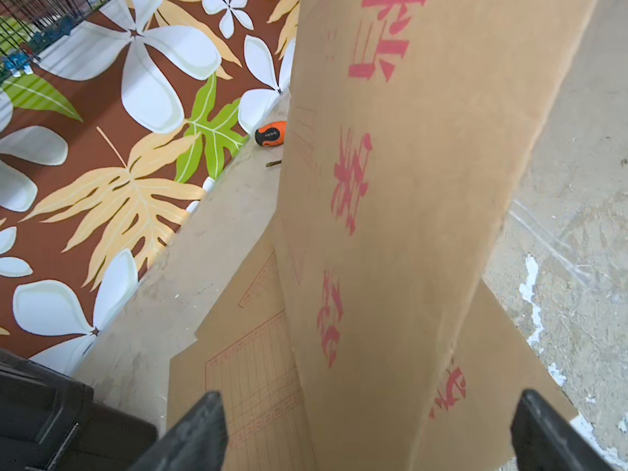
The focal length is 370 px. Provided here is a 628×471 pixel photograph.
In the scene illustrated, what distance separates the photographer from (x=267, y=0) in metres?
0.721

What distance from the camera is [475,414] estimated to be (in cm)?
26.1

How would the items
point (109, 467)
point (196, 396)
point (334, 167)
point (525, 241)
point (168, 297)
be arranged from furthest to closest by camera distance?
point (168, 297), point (196, 396), point (109, 467), point (525, 241), point (334, 167)

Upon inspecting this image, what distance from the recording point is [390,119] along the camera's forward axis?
12.9 cm

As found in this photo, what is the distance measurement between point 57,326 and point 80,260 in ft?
0.283

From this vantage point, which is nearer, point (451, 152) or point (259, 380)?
point (451, 152)

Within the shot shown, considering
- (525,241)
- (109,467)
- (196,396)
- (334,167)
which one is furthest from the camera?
(196,396)

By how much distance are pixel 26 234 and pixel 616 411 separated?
2.141 ft

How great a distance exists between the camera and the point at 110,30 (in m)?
0.558

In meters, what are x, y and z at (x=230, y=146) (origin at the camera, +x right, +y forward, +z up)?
(-0.150, 0.719, 0.160)

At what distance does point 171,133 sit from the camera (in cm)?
64.3

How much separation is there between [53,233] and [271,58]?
0.459m

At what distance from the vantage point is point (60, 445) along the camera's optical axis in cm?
33.5

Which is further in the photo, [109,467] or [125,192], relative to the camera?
[125,192]

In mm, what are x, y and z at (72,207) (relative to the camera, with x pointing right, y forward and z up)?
(-325, 572, 40)

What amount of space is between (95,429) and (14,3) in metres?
0.458

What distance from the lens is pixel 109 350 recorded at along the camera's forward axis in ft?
1.805

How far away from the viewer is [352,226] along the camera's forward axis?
153 millimetres

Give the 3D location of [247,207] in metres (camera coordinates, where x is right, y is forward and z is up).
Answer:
(-0.093, 0.566, 0.040)

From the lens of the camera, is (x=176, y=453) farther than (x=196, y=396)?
No

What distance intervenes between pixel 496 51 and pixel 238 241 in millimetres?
471

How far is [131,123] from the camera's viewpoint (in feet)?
1.967

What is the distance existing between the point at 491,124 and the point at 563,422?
67mm
